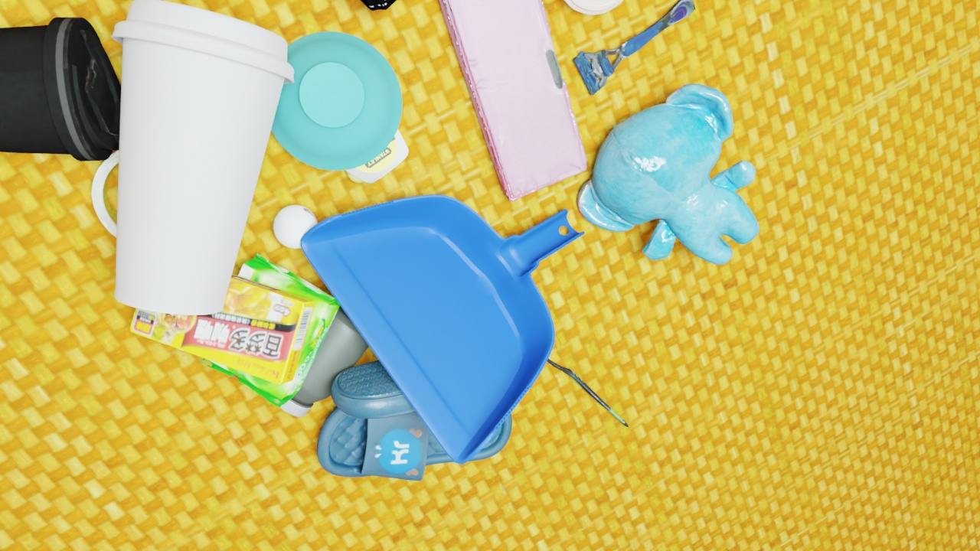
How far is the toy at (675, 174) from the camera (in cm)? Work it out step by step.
Opposite edges: (592, 172), (756, 172)
True size: about 16.8 cm
Size in pixels = 756 - 592 = 164 px
Focal length: about 700 px
Depth = focal length * true size / size in pixels = 700 * 16.8 / 164 = 71.7 cm
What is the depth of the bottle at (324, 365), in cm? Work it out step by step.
Opposite edges: (349, 319), (292, 416)
True size: about 10.9 cm
Size in pixels = sqrt((349 - 292)^2 + (416 - 319)^2) = 113 px
Depth = focal length * true size / size in pixels = 700 * 10.9 / 113 = 67.5 cm
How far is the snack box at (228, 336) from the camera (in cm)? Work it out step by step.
Opposite edges: (134, 311), (297, 366)
True size: about 15.1 cm
Size in pixels = sqrt((297 - 134)^2 + (366 - 311)^2) = 172 px
Depth = focal length * true size / size in pixels = 700 * 15.1 / 172 = 61.5 cm
